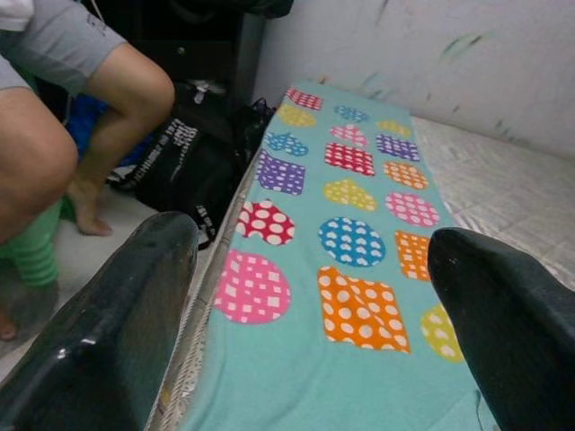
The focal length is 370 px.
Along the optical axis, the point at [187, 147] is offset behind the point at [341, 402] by 26.7 in.
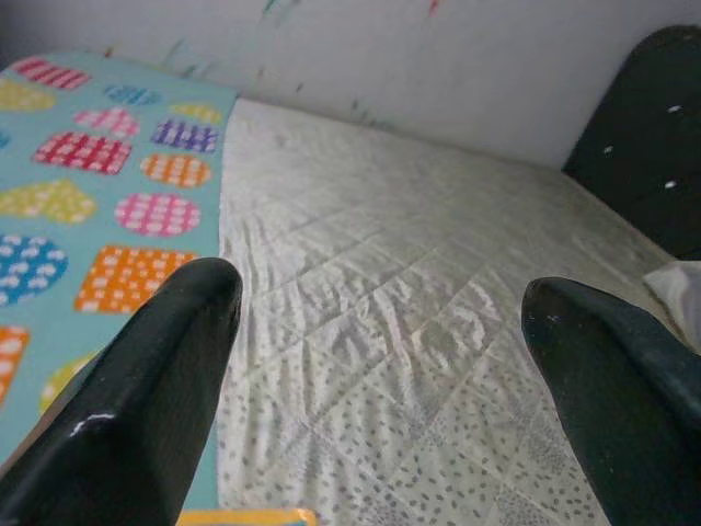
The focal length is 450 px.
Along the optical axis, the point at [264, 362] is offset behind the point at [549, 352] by 16.6 in.
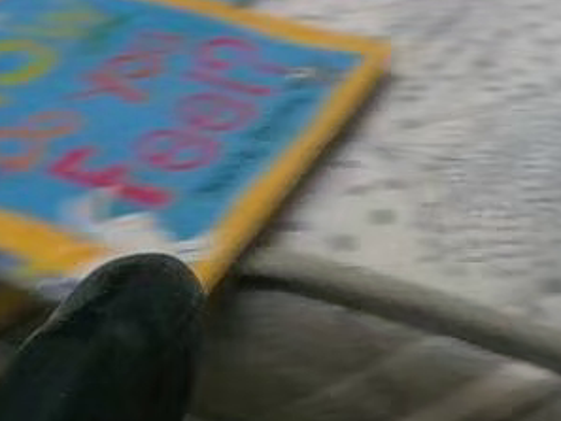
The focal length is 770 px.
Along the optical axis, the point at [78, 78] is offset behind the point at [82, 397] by 9.2 in.
